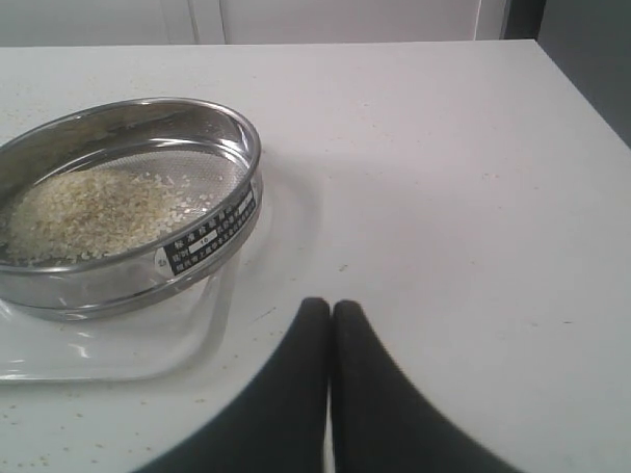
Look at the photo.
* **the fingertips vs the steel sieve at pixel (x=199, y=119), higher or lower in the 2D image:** Lower
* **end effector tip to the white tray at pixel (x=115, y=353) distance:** 23.0 cm
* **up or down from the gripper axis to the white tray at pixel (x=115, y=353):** Down
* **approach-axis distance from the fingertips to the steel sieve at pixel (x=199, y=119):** 33.5 cm
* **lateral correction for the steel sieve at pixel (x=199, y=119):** Left: 10.8 cm
